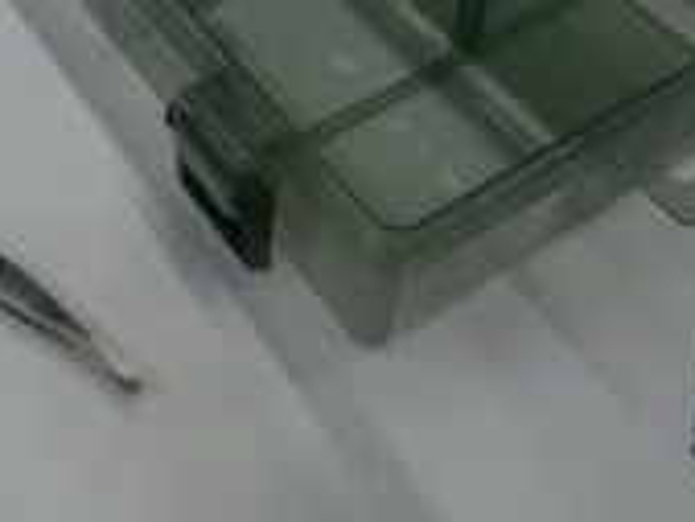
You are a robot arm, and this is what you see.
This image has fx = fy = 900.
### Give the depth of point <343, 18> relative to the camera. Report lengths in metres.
I'd estimate 0.212 metres.

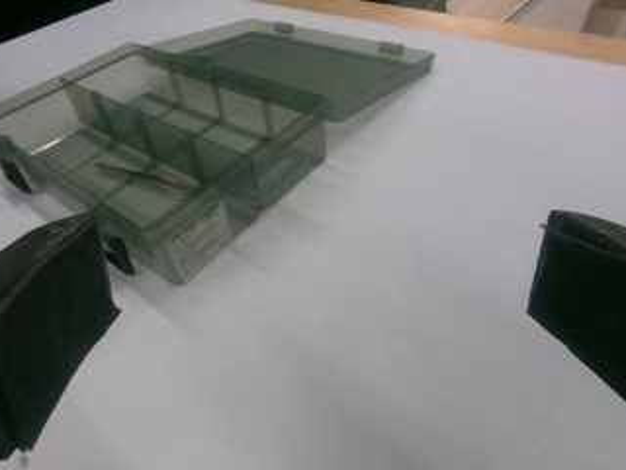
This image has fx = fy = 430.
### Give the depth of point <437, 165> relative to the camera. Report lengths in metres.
I'd estimate 0.258 metres.

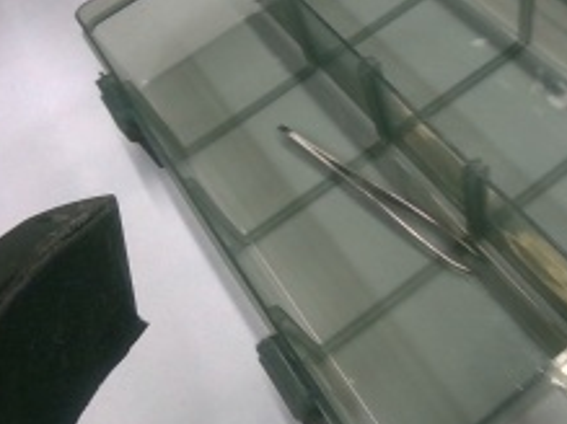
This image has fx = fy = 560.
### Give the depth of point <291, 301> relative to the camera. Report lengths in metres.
I'd estimate 0.183 metres.

